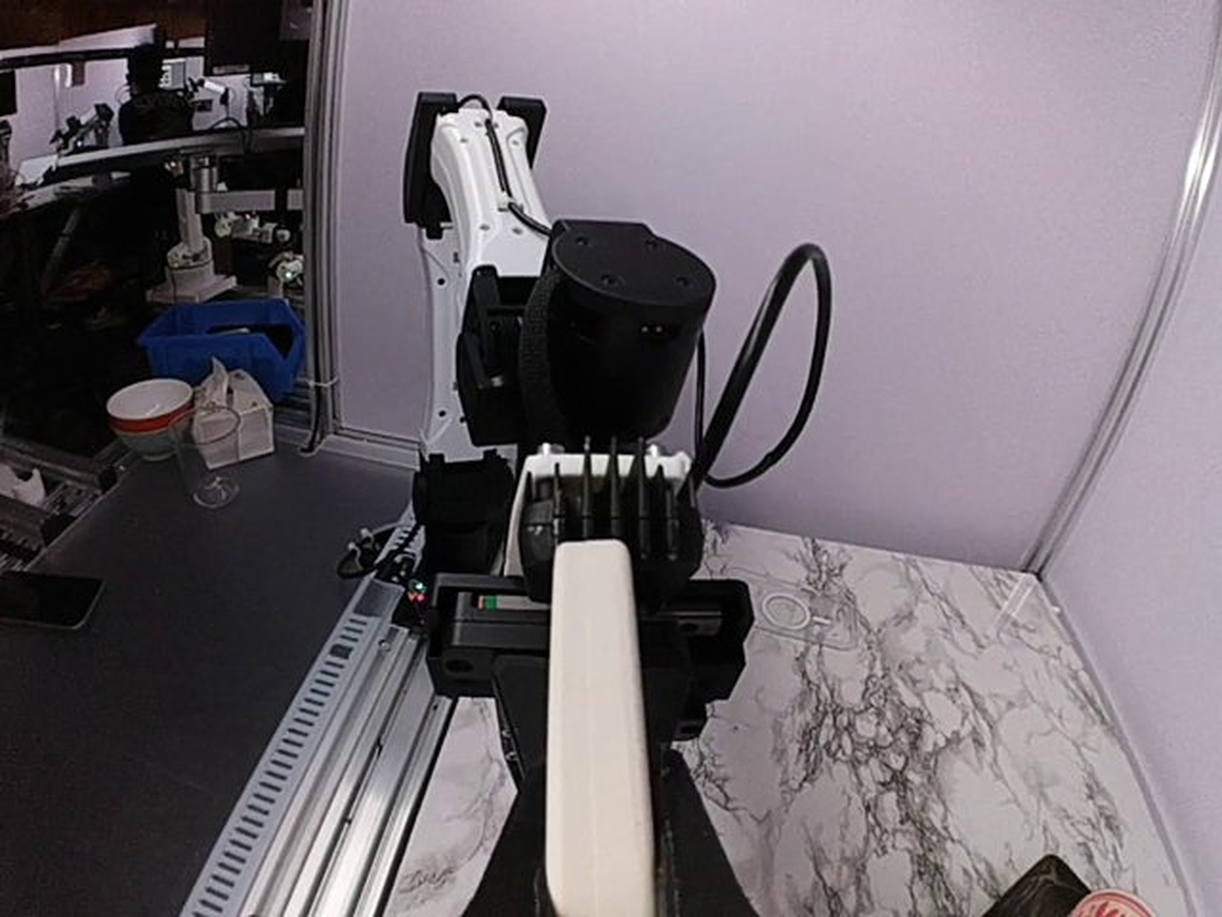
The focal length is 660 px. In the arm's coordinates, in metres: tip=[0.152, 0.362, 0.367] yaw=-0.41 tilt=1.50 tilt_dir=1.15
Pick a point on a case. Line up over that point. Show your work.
Case: at (596, 726)
Going straight down, the gripper lands at: (602, 787)
Error right in the image ~ -0.005 m
Error up in the image ~ -0.002 m
Image right, in the arm's axes = (cos(yaw), sin(yaw)) = (cos(-0.41), sin(-0.41)) = (0.917, -0.399)
Image up, in the arm's axes = (-sin(yaw), cos(yaw)) = (0.399, 0.917)
Move = error right * image right + error up * image up = -0.005 * (0.917, -0.399) + (-0.002) * (0.399, 0.917) = (-0.005, 0.000) m
New position = tip + move = (0.152, 0.362) + (-0.005, 0.000) = (0.147, 0.362) m
Distance to move = sqrt((-0.005)**2 + 0.000**2) = 0.005 m
Already lined up (within 0.02 m)? 0.005 < 0.02, so yes
